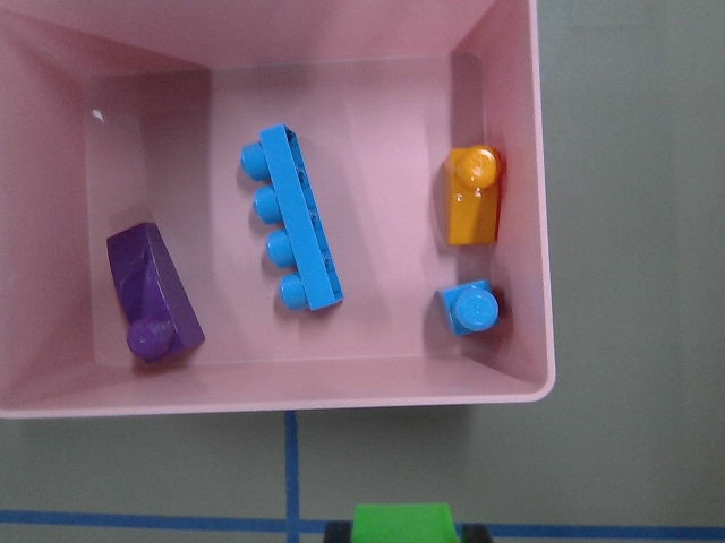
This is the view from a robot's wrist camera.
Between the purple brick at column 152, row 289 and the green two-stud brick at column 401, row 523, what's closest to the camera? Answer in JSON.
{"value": "green two-stud brick"}

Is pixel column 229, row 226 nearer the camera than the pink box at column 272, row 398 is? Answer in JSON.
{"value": false}

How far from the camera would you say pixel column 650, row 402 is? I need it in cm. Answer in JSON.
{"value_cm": 38.2}

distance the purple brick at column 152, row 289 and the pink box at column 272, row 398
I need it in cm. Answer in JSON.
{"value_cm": 12.8}

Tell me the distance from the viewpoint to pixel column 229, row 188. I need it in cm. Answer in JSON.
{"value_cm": 39.5}

